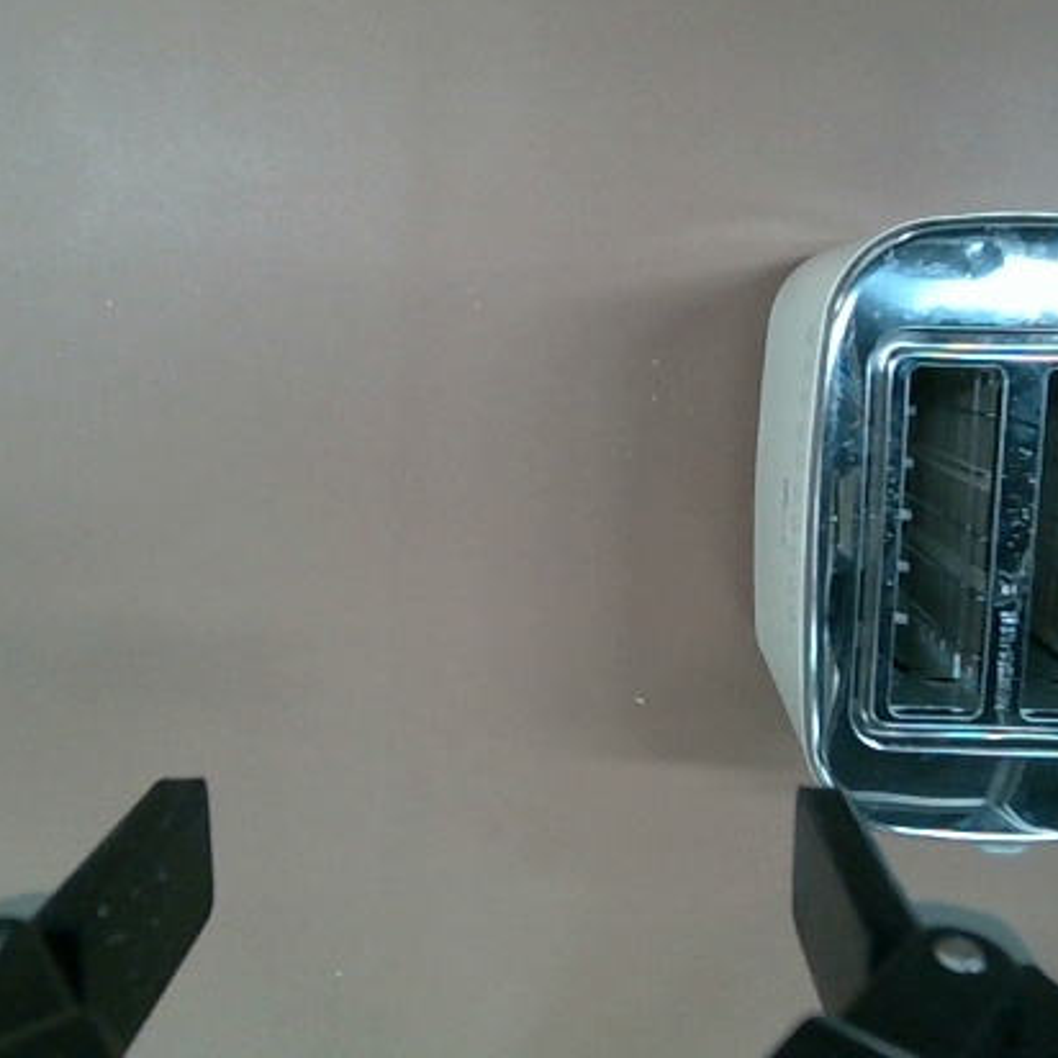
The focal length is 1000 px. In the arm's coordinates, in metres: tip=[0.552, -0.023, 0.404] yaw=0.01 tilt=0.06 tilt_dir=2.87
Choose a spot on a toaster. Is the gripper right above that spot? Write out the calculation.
Toaster: at (1005, 527)
Spot straight below the gripper: (590, 479)
Error right in the picture: about 0.172 m
Error up in the picture: about 0.001 m
Picture right, in the arm's axes = (cos(yaw), sin(yaw)) = (cos(0.01), sin(0.01)) = (1.000, 0.010)
Picture up, in the arm's axes = (-sin(yaw), cos(yaw)) = (-0.010, 1.000)
Move = error right * picture right + error up * picture up = 0.172 * (1.000, 0.010) + 0.001 * (-0.010, 1.000) = (0.172, 0.003) m
New position = tip + move = (0.552, -0.023) + (0.172, 0.003) = (0.724, -0.020) m
Length of the move = sqrt(0.172^2 + 0.003^2) = 0.172 m
Lined up (within 0.02 m)? 0.172 >= 0.02, so no
